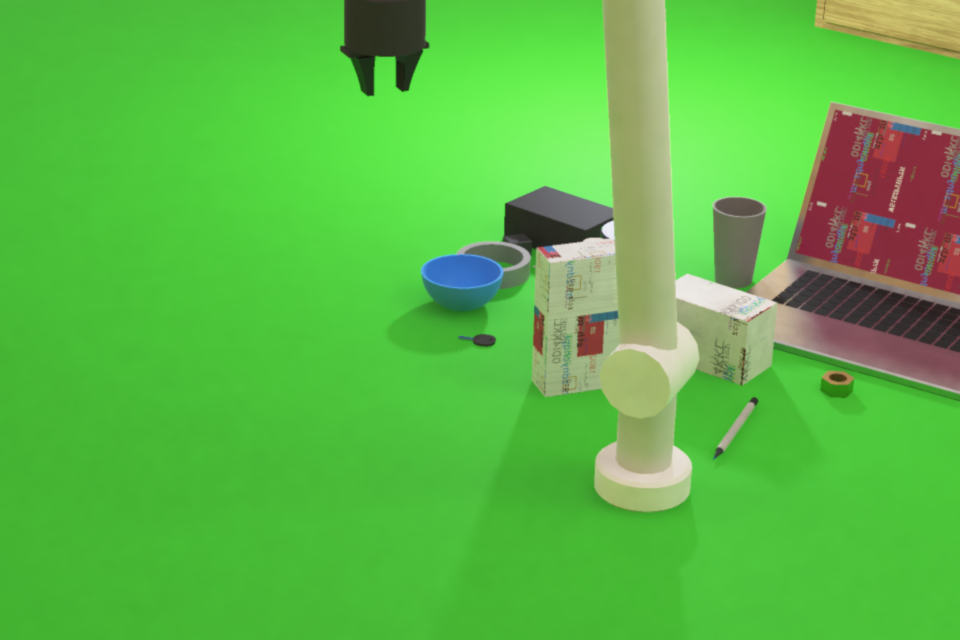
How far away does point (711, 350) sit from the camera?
87.62 inches

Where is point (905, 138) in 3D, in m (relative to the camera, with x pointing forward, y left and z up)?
(2.448, -0.533, 0.227)

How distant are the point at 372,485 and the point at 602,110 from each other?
1179mm

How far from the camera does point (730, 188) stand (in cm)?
275.1

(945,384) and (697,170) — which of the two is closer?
(945,384)

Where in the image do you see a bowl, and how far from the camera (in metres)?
(462,281), 2.421 metres

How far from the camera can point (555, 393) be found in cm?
218.3

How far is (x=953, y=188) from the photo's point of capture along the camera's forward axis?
2414 mm

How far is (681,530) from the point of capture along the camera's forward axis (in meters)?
1.937

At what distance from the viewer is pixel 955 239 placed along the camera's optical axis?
2407 mm

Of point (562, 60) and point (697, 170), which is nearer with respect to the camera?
point (697, 170)

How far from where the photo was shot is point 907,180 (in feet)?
8.012

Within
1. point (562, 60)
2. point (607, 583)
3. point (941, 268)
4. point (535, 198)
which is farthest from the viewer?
point (562, 60)

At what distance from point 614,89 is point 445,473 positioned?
46.0cm

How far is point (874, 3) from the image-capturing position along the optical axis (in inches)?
131.63

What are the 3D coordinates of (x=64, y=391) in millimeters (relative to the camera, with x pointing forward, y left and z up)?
(2172, 462, -80)

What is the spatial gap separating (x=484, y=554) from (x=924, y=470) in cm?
49.5

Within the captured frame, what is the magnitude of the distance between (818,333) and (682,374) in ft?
1.447
